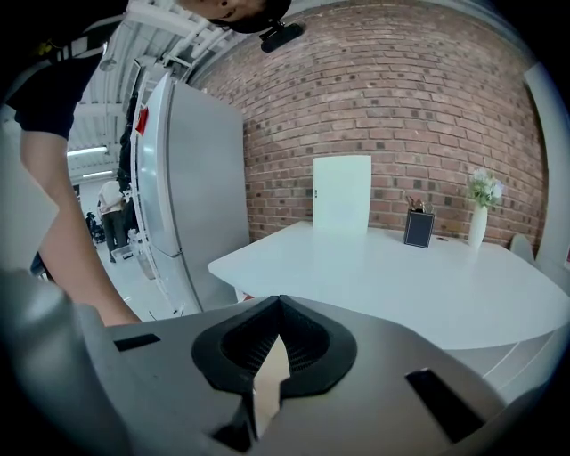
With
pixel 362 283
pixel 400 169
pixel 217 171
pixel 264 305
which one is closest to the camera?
pixel 264 305

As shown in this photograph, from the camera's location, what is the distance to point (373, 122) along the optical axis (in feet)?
1.602

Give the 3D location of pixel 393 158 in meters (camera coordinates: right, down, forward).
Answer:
(0.510, -0.333, 0.497)

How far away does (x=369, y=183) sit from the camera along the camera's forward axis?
1.577ft

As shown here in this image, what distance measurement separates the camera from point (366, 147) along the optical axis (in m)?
0.542

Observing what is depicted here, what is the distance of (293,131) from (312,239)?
2.059 ft

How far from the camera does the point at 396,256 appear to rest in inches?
13.22

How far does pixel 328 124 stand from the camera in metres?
0.590

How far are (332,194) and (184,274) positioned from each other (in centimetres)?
77.5

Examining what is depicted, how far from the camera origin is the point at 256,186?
90.5 centimetres

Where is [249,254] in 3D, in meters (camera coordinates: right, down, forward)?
(-0.106, 0.077, 0.402)

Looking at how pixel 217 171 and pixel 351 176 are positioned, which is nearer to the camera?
pixel 351 176

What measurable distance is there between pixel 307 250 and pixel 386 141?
63.6 cm

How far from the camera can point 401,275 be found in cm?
25.7

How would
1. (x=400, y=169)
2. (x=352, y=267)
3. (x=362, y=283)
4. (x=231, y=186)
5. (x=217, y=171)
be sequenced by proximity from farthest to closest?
1. (x=231, y=186)
2. (x=217, y=171)
3. (x=400, y=169)
4. (x=352, y=267)
5. (x=362, y=283)

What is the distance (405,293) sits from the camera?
0.206m

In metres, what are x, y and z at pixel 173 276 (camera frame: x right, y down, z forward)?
(-0.578, 0.248, 0.568)

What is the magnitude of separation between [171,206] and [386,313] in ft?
2.467

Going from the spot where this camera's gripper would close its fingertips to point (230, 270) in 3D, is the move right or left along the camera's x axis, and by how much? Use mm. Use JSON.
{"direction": "left", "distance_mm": 130}

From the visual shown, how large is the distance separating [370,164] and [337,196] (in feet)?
0.611

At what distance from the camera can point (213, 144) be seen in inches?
23.76

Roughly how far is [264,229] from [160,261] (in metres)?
0.693

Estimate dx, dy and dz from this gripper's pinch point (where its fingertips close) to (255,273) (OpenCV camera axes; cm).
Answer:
(-6.5, 5.7, 21.1)

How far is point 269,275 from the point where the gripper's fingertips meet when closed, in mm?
218

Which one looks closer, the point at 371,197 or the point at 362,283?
the point at 362,283

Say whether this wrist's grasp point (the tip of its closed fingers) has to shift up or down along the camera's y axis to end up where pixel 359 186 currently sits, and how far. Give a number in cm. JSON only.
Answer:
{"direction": "up", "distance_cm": 22.5}
